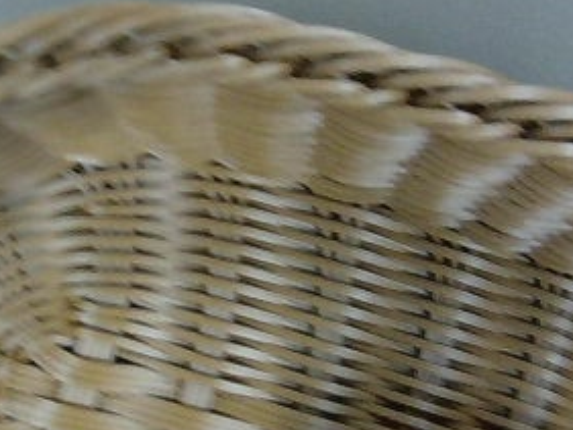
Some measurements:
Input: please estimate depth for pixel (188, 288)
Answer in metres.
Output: 0.273 metres
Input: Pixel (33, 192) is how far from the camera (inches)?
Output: 10.3 inches
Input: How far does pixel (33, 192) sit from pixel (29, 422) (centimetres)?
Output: 6.8 centimetres
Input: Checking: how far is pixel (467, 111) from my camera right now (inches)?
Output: 8.7 inches
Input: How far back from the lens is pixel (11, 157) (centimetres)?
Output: 24.0 centimetres
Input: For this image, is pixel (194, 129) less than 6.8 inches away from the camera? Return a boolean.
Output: false
